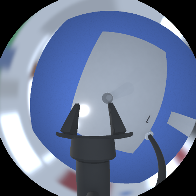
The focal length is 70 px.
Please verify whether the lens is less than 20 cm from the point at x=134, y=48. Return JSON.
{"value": false}
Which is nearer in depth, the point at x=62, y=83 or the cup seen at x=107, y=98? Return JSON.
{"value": "cup seen at x=107, y=98"}
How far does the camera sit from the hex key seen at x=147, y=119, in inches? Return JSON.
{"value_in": 15.8}
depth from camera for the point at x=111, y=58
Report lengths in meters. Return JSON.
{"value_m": 0.469}
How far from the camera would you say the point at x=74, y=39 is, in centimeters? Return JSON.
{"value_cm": 158.4}
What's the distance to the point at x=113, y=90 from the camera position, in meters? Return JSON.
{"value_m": 0.478}
